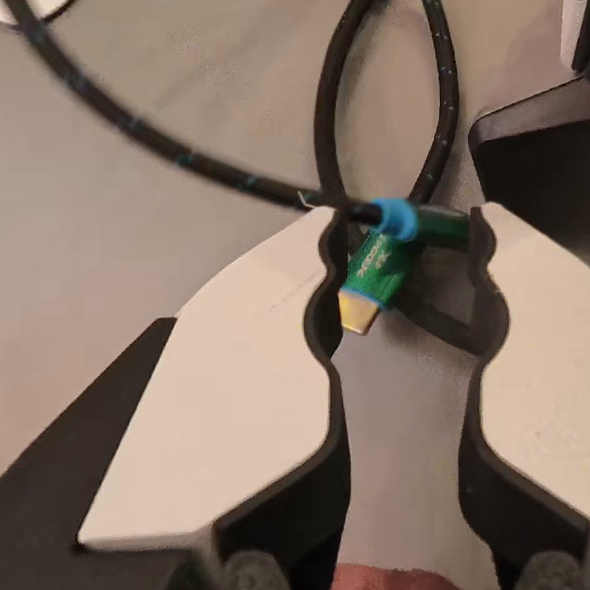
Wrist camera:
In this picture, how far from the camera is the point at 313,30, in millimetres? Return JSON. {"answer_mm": 228}
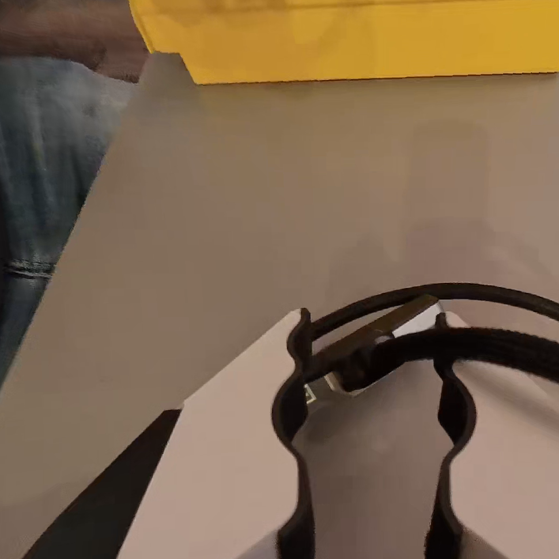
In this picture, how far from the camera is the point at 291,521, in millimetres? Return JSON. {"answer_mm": 67}
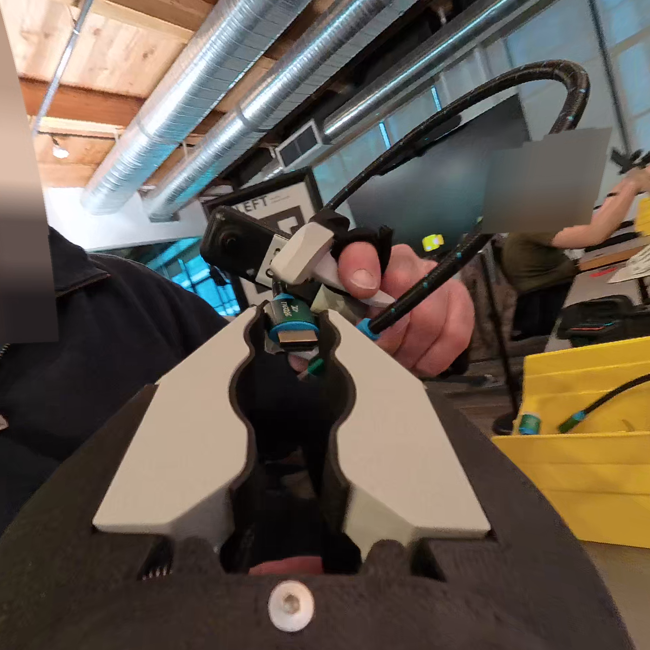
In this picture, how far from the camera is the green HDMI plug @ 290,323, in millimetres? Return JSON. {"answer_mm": 137}
